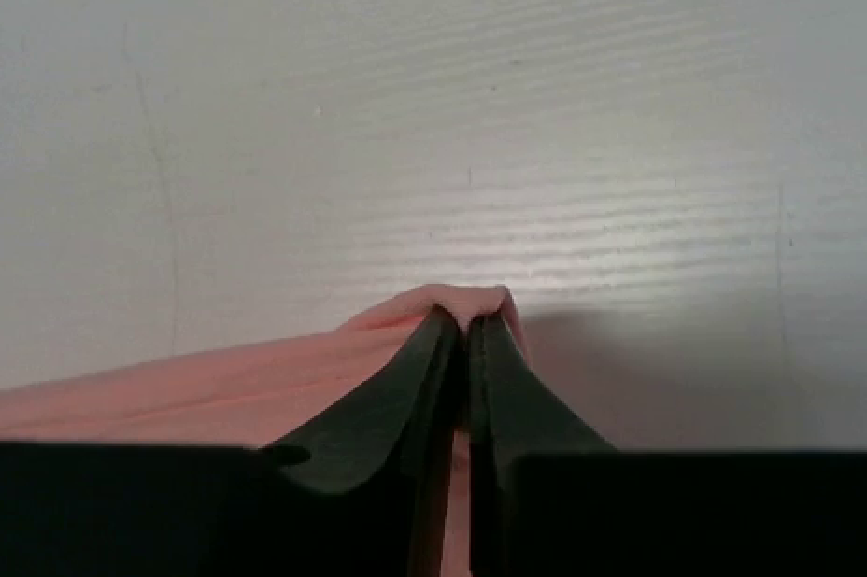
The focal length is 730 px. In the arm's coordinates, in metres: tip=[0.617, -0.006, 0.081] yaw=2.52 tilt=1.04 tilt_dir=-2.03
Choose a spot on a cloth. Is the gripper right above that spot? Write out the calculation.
Cloth: at (245, 394)
Going straight down, the gripper lands at: (535, 328)
Error right in the picture ≈ -0.090 m
Error up in the picture ≈ -0.022 m
Picture right, in the arm's axes = (cos(yaw), sin(yaw)) = (cos(2.52), sin(2.52)) = (-0.813, 0.582)
Picture up, in the arm's axes = (-sin(yaw), cos(yaw)) = (-0.582, -0.813)
Move = error right · picture right + error up · picture up = -0.090 · (-0.813, 0.582) + (-0.022) · (-0.582, -0.813) = (0.086, -0.034) m
Target = tip + move = (0.617, -0.006) + (0.086, -0.034) = (0.703, -0.040) m
Length of the move = √(0.086² + (-0.034)²) = 0.092 m
Lined up (within 0.02 m)? 0.092 ≥ 0.02, so no
